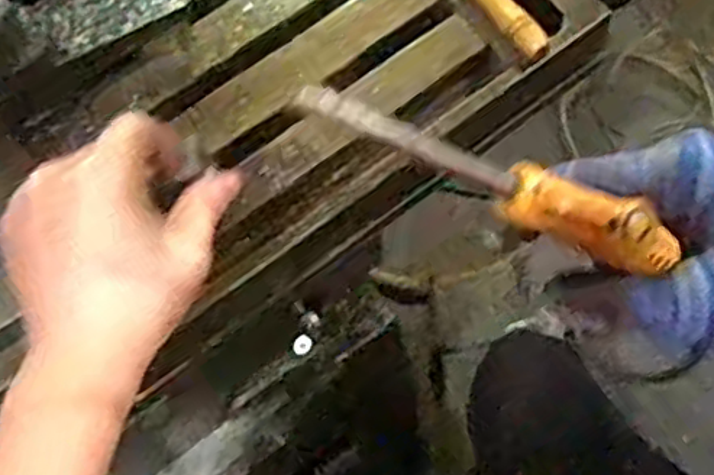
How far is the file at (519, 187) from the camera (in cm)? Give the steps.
Endpoints: (298, 109), (682, 248)
True size ≈ 12.1 cm
Apparent size = sqrt((682 - 298)^2 + (248 - 109)^2) = 408 px
Focal length ≈ 860 px
Depth = focal length * true size / apparent size = 860 * 12.1 / 408 = 25.5 cm
